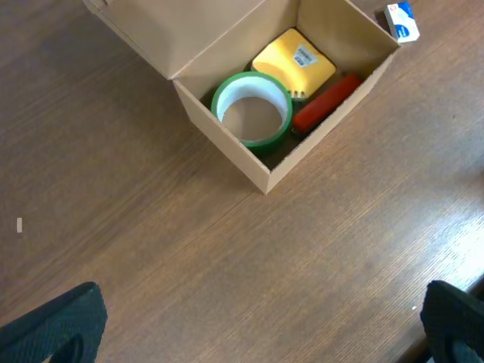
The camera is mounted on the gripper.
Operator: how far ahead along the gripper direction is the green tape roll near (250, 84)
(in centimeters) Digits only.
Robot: 32.7
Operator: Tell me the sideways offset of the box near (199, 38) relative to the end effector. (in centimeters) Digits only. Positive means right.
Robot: -6.9
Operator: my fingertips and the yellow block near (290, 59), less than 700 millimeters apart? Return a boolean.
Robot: True
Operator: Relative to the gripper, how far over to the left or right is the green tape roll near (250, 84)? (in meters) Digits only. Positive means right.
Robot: -0.021
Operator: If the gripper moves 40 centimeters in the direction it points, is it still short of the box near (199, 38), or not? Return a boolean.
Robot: False
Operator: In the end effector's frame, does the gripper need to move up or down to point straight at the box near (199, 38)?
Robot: up
